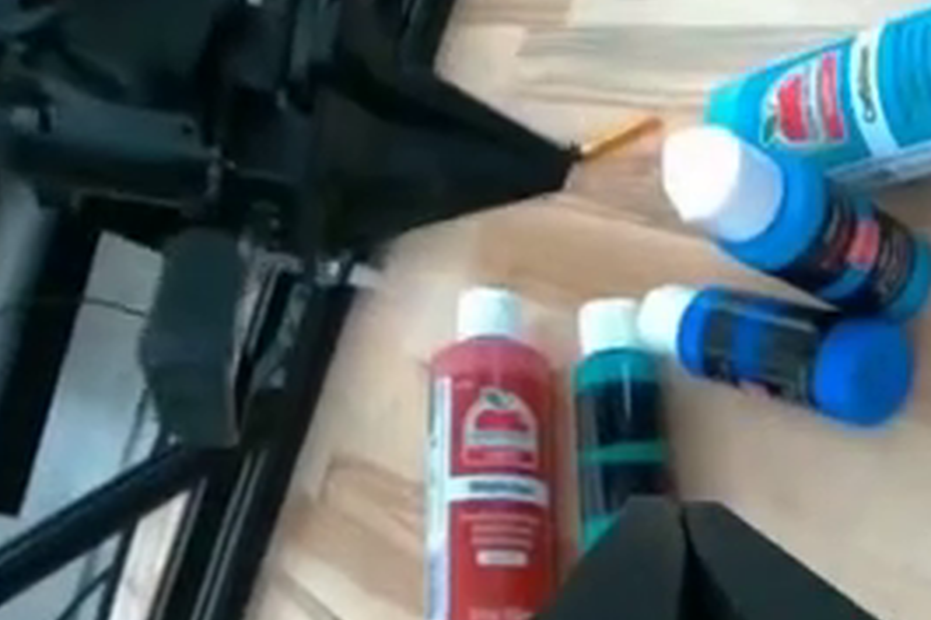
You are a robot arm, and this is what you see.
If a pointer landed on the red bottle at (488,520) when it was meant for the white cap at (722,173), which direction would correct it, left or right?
right
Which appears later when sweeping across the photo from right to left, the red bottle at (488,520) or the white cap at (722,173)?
the red bottle
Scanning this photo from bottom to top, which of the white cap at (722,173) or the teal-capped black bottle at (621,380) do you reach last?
the white cap
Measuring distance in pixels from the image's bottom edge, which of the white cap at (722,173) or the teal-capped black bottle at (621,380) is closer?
the teal-capped black bottle
